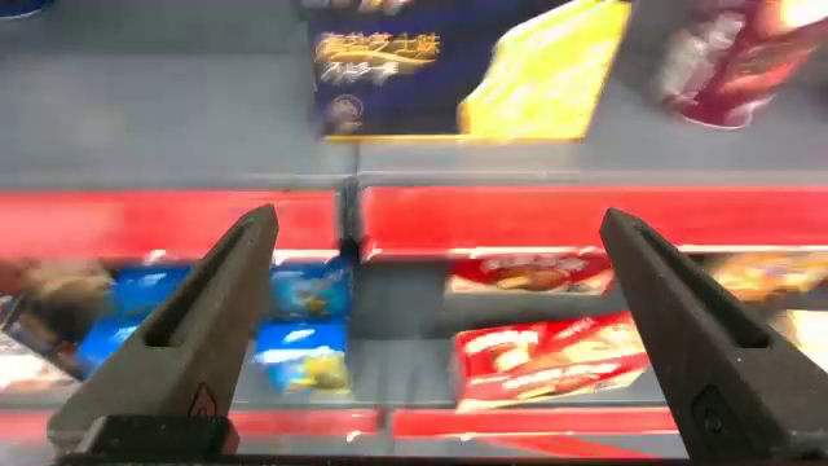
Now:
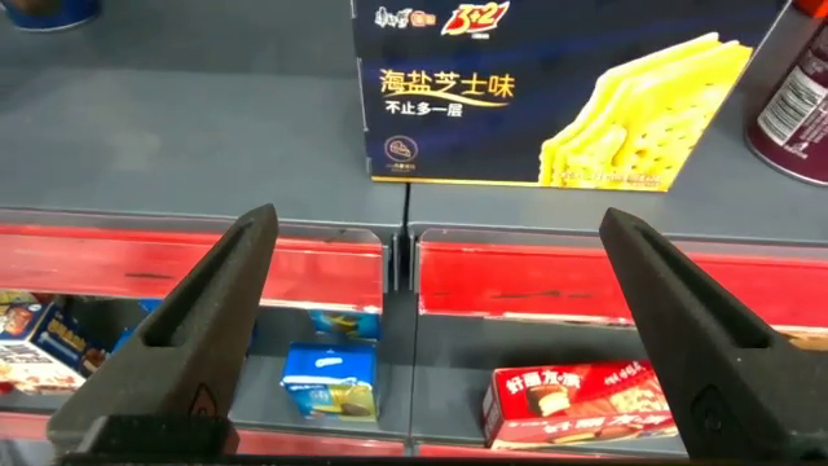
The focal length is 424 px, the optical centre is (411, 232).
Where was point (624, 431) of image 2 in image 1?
[581, 382]
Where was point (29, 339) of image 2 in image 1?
[1, 330]
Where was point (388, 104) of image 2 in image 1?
[333, 64]
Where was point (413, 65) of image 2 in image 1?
[352, 27]
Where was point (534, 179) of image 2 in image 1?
[465, 131]
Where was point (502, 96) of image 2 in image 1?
[430, 53]
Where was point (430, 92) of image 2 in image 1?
[368, 52]
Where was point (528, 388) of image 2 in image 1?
[489, 347]
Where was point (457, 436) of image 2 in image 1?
[427, 401]
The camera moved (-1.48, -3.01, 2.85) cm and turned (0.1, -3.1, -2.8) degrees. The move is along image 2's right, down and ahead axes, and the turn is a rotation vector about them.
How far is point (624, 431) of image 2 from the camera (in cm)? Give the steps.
Same point in image 1: (581, 382)
Lens distortion: small
Corrected for the turn = (581, 382) rotated by (-0.1, 3.1, 2.8) degrees = (601, 395)
Disparity in y = 395 - 431 = -36 px
Pixels from centre = 395 - 232 = 163 px
Depth = (focal length × move down - pixels from centre × move ahead) / disparity = (424 × (-3.01) - 163 × 2.85) / (-36) = (-1276.24 - 464.55) / (-36) = -1740.79 / (-36) = 48.4 cm
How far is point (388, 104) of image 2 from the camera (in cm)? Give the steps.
Same point in image 1: (333, 64)
Lens distortion: small
Corrected for the turn = (333, 64) rotated by (-0.1, 3.1, 2.8) degrees = (365, 63)
Disparity in y = 63 - 104 = -41 px
Pixels from centre = 63 - 232 = -169 px
Depth = (focal length × move down - pixels from centre × move ahead) / disparity = (424 × (-3.01) - (-169) × 2.85) / (-41) = (-1276.24 - (-481.65)) / (-41) = -794.59 / (-41) = 19.4 cm
